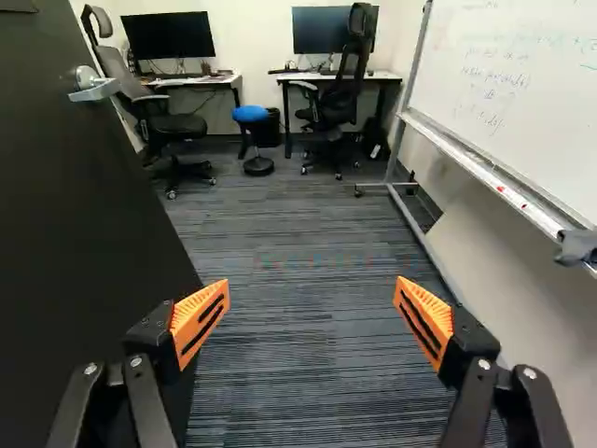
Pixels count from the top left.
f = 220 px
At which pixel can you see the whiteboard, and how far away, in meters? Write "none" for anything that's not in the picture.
[521, 84], 0.71 m
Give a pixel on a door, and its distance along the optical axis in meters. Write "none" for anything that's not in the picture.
[65, 244], 0.40 m
